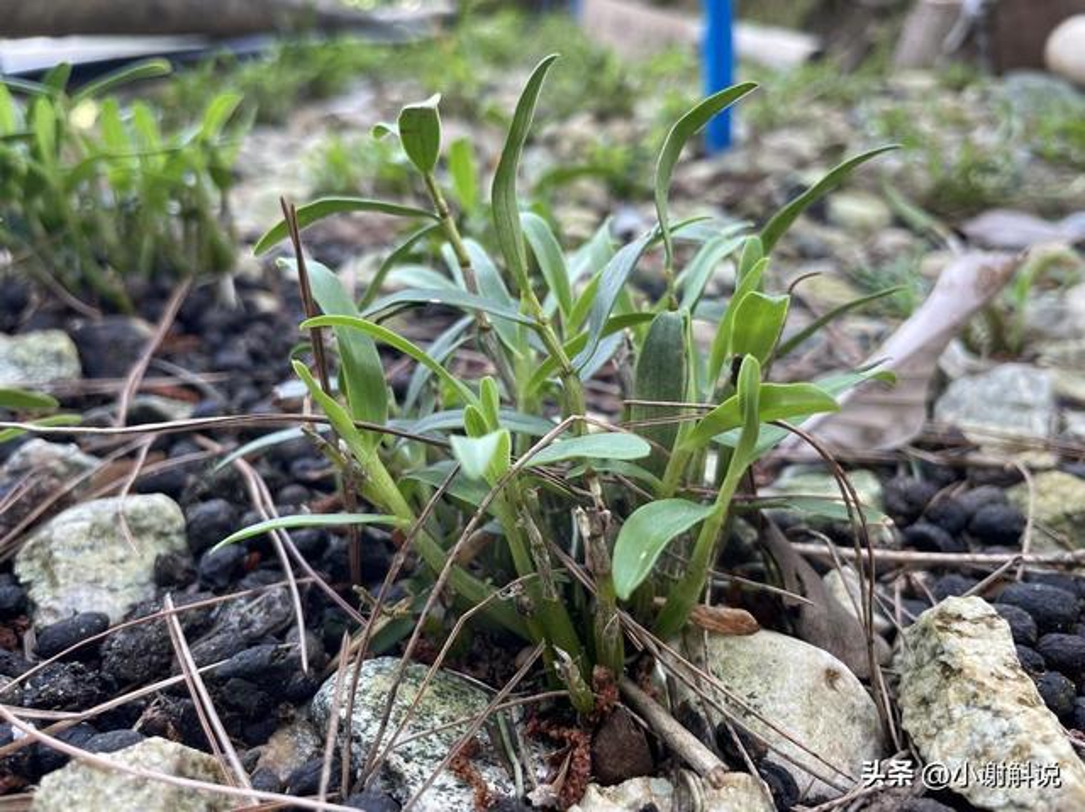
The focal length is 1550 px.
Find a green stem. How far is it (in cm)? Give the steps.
Pixel: (434, 551)
Edge pixels: (365, 461), (524, 638)
Apparent size = √((524 − 365)² + (638 − 461)²) = 238 px
Physical size ≈ 4.9 cm
Depth = focal length × physical size ÷ apparent size = 1550 × 4.9 ÷ 238 = 31.9 cm
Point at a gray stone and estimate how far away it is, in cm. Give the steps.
Pixel: (794, 706)
Edge pixels: (689, 634), (872, 760)
Apparent size = √((872 − 689)² + (760 − 634)²) = 222 px
Physical size ≈ 4.8 cm
Depth = focal length × physical size ÷ apparent size = 1550 × 4.8 ÷ 222 = 33.5 cm
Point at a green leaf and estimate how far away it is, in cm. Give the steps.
Pixel: (509, 173)
Edge pixels: (517, 285), (545, 58)
Apparent size = √((545 − 517)² + (285 − 58)²) = 229 px
Physical size ≈ 4.9 cm
Depth = focal length × physical size ÷ apparent size = 1550 × 4.9 ÷ 229 = 33.2 cm
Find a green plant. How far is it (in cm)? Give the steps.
Pixel: (543, 367)
Edge pixels: (436, 97), (619, 672)
Apparent size = √((619 − 436)² + (672 − 97)²) = 603 px
Physical size ≈ 12.8 cm
Depth = focal length × physical size ÷ apparent size = 1550 × 12.8 ÷ 603 = 32.9 cm
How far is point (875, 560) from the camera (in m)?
0.38
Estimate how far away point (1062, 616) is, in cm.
35.4
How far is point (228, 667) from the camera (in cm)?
33.8
